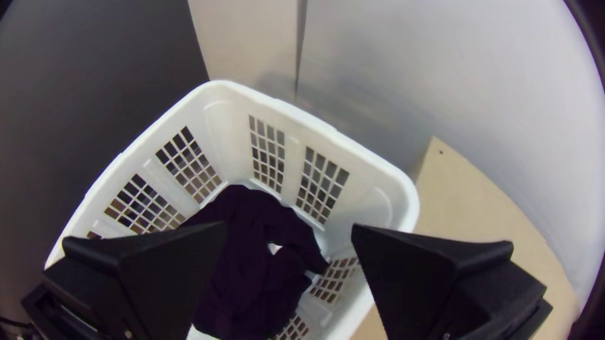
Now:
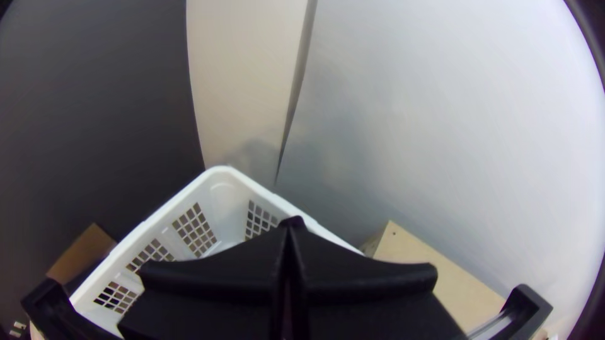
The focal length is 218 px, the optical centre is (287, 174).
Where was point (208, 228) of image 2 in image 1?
[206, 164]
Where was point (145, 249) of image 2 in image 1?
[125, 189]
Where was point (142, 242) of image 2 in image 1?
[119, 179]
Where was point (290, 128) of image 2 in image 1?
[300, 46]
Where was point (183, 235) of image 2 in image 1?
[174, 172]
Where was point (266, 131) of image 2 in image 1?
[275, 57]
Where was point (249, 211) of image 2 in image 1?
[252, 133]
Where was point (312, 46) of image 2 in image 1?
out of view
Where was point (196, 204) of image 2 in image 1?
[185, 128]
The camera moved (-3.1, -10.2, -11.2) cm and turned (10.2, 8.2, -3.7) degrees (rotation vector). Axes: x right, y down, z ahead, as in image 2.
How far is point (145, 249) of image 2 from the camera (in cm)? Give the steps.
Same point in image 1: (125, 189)
Lens distortion: too large to triangulate
Depth by eye ~ 37.4 cm
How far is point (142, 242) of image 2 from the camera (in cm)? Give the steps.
Same point in image 1: (119, 179)
Lens distortion: too large to triangulate
Depth by eye ~ 35.4 cm
